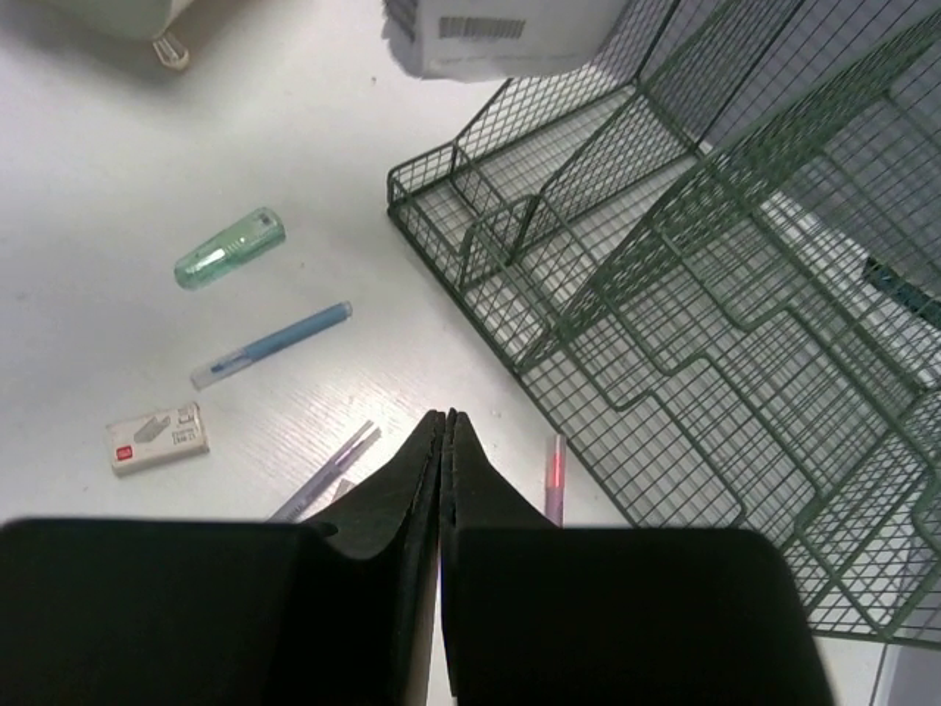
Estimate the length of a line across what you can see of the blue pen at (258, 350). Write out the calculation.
Real span: about 12.0 cm
Edge pixels: (193, 381), (351, 306)
Span in pixels = sqrt((351 - 193)^2 + (381 - 306)^2) = 175 px
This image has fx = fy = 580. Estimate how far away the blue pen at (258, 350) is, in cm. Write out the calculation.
Depth = focal length * real span / span in pixels = 580 * 12.0 / 175 = 39.8 cm
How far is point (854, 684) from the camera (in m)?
0.405
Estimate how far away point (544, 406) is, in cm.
43.5
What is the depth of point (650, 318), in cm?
48.0
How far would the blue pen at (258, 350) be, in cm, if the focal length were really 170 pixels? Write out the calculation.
Depth = focal length * real span / span in pixels = 170 * 12.0 / 175 = 11.7 cm
